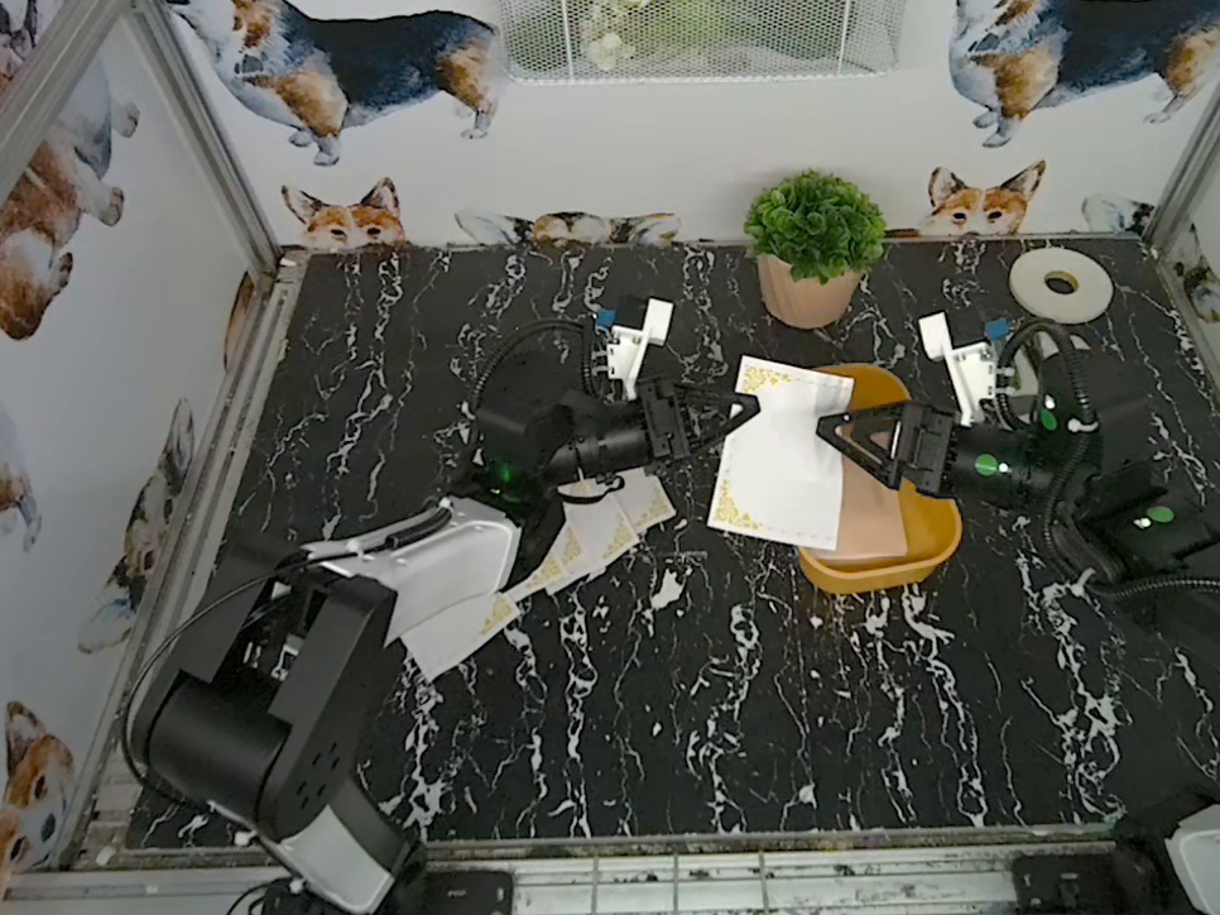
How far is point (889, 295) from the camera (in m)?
1.188
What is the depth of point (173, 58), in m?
1.015
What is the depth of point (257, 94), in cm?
108.8
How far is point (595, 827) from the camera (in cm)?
80.0
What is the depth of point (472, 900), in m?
0.759
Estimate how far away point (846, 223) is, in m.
1.022
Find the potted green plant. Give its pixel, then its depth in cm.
(811, 235), 101.3 cm
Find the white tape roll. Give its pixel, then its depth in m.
(1028, 276), 1.210 m
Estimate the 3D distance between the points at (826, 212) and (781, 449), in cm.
33.9
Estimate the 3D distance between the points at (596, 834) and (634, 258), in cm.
67.9
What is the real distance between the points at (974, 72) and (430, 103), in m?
0.634
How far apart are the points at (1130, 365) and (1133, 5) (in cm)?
40.6
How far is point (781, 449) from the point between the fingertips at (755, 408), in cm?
3.9
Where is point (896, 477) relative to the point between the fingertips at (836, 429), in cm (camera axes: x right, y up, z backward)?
2.8, -2.5, 8.9
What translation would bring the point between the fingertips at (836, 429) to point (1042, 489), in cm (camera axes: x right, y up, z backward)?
12.8, -3.2, 10.2
